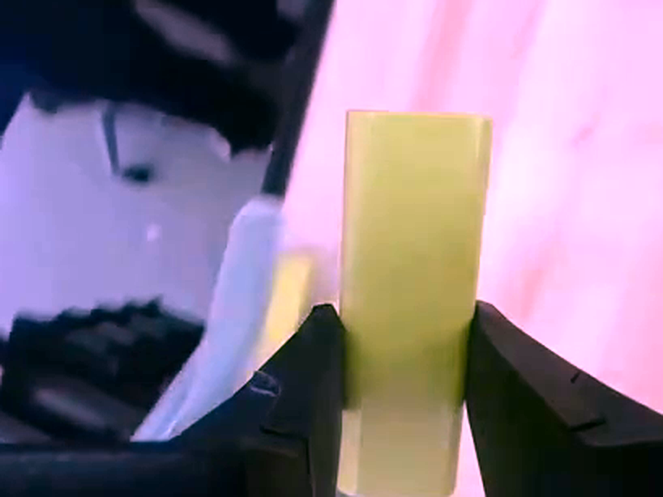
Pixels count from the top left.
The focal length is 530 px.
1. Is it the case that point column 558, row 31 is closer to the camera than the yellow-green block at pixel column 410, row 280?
no
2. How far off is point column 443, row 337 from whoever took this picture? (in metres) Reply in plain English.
The depth at point column 443, row 337 is 0.089 m.
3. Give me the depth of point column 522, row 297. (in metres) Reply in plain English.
From the lens, point column 522, row 297 is about 0.331 m away.
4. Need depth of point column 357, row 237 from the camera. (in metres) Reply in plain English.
The range from the camera to point column 357, row 237 is 0.087 m.
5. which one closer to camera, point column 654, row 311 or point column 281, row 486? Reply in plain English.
Of point column 281, row 486 and point column 654, row 311, the one nearer the lens is point column 281, row 486.
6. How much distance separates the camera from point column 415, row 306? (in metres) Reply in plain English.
Relative to the camera, point column 415, row 306 sits at a depth of 0.088 m.
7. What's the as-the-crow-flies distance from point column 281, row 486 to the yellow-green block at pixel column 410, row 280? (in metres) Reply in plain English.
Measured point to point, point column 281, row 486 and the yellow-green block at pixel column 410, row 280 are 0.048 m apart.
